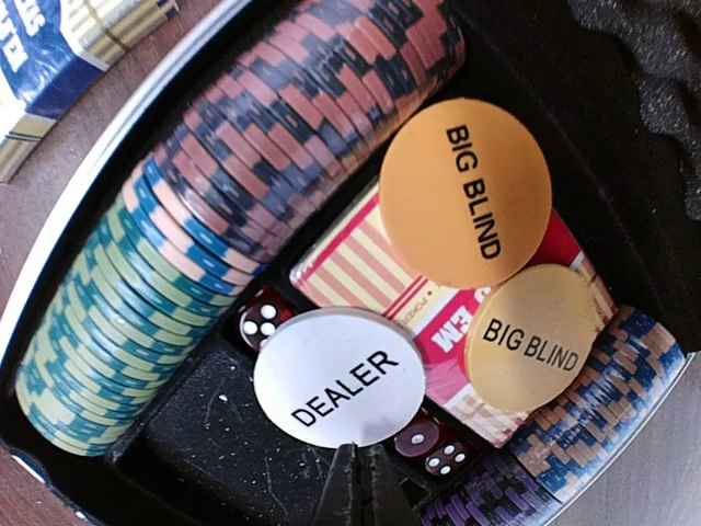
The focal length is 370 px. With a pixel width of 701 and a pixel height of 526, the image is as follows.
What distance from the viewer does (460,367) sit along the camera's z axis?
0.327ft

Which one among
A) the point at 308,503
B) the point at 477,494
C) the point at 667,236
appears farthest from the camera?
the point at 308,503

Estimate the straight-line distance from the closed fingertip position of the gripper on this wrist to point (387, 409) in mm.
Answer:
16

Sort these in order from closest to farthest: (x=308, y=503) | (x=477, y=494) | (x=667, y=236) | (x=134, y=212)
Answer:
1. (x=134, y=212)
2. (x=667, y=236)
3. (x=477, y=494)
4. (x=308, y=503)

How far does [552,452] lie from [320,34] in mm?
135

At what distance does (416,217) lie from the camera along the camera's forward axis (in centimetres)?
8.6

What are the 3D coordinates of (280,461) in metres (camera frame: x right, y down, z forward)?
(-0.028, 0.074, 0.122)

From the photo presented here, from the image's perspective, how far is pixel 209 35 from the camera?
0.070 meters

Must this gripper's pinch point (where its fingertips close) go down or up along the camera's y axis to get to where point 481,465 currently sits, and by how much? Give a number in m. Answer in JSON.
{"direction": "down", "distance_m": 0.019}

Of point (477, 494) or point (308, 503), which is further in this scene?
point (308, 503)

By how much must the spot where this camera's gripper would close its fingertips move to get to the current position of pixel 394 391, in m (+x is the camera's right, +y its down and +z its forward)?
(0.009, -0.019, 0.003)

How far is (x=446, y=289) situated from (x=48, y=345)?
0.336 feet

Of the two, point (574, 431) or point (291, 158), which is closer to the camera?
point (291, 158)

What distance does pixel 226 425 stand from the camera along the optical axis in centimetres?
11.6

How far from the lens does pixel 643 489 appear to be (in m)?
0.179

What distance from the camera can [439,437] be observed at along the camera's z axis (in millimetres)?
111

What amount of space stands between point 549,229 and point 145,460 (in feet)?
0.525

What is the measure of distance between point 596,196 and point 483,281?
40 mm

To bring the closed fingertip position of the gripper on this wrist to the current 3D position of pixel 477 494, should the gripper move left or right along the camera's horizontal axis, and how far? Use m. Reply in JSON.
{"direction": "right", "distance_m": 0.040}

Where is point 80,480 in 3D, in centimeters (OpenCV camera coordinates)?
(-9.4, 7.5, 8.7)

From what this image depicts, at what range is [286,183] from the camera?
7.0cm

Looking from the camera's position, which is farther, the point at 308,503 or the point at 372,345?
the point at 308,503

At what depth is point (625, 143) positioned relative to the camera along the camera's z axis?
3.12 inches

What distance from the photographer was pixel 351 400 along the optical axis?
96 millimetres

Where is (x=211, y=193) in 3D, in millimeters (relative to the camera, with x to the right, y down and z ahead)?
(-27, -13, 65)

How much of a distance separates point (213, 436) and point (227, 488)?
2.7 cm

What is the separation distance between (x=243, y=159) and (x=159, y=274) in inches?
1.11
